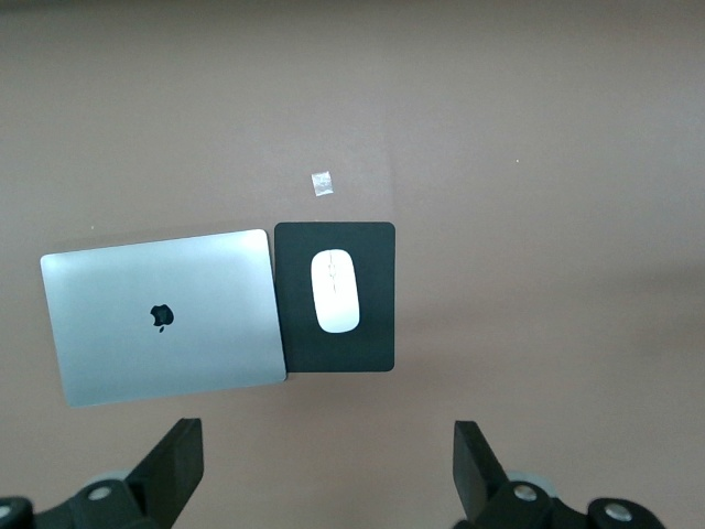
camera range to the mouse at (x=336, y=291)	559 millimetres
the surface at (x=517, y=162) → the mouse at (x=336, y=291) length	297 millimetres
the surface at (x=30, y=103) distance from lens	549 millimetres
